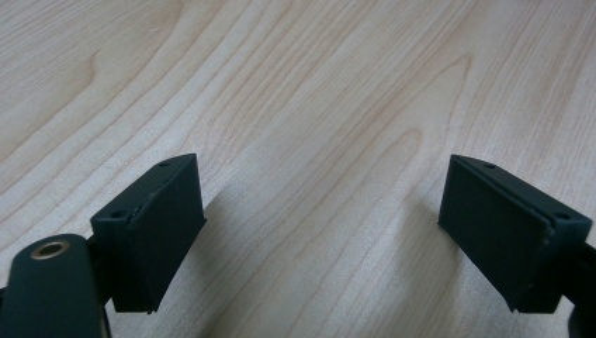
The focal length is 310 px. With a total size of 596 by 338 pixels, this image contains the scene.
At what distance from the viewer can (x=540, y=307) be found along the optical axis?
2.65 inches

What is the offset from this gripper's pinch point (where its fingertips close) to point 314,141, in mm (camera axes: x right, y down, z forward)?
(-3, -18, 4)

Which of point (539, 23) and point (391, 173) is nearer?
point (391, 173)

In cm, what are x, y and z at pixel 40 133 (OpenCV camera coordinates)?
(-10.1, -1.4, 11.8)

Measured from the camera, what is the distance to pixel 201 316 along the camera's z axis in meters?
0.09

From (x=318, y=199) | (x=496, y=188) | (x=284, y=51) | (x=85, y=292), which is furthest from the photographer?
(x=284, y=51)

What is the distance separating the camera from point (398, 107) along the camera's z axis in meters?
0.12

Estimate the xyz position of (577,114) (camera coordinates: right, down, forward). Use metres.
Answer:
(0.114, -0.022, 0.124)

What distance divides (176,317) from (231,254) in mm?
24

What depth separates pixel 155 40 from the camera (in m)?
0.14

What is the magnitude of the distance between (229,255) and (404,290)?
5.6 cm

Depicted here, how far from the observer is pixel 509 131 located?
12.0 cm

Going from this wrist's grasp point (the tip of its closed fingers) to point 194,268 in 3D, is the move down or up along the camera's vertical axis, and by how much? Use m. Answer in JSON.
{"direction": "down", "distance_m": 0.024}

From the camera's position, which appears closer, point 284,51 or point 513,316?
point 513,316

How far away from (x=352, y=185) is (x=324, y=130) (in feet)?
0.08

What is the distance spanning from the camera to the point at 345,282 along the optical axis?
95 mm

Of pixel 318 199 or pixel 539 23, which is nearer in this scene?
pixel 318 199

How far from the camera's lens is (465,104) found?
0.412 ft

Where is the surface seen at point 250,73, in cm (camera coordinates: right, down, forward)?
(-2.0, -4.1, 13.2)

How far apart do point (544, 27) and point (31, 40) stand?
242mm

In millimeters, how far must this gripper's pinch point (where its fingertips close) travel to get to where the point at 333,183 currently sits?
6

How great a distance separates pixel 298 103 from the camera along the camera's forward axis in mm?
125

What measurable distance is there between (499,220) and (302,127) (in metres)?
0.07

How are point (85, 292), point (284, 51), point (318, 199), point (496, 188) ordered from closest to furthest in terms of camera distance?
point (85, 292) → point (496, 188) → point (318, 199) → point (284, 51)

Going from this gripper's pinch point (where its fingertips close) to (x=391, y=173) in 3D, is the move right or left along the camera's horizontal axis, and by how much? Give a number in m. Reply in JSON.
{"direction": "right", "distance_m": 0.025}

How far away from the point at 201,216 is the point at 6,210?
69 millimetres

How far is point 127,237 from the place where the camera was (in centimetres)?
5.6
